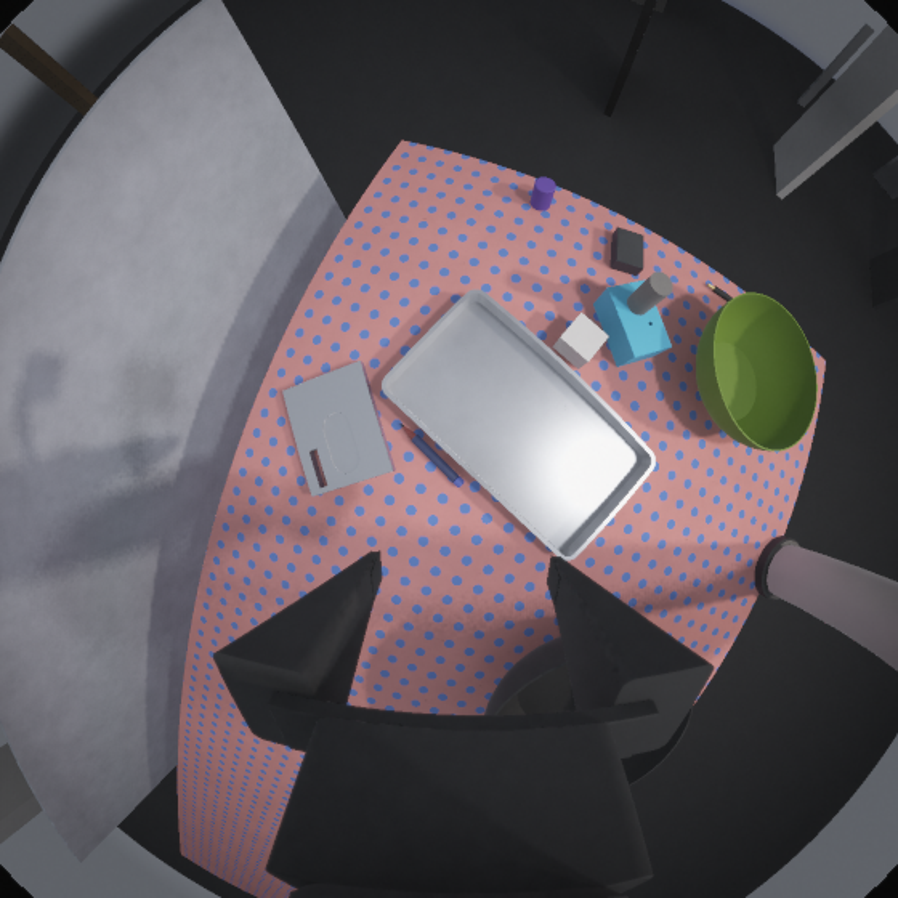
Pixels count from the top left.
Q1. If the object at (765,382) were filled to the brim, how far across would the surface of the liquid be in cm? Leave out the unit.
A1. 17.0

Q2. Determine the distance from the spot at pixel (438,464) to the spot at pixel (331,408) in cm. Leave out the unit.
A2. 13.1

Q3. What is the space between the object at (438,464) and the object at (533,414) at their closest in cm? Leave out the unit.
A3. 0.8

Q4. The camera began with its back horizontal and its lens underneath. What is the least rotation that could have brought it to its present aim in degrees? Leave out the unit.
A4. 3

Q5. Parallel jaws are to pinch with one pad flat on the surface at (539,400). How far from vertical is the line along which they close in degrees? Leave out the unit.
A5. 0

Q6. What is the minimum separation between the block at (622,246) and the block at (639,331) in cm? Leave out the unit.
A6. 3.1

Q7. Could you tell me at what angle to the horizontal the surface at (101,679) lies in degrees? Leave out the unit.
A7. 90

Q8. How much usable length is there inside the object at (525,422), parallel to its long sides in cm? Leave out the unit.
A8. 26.1

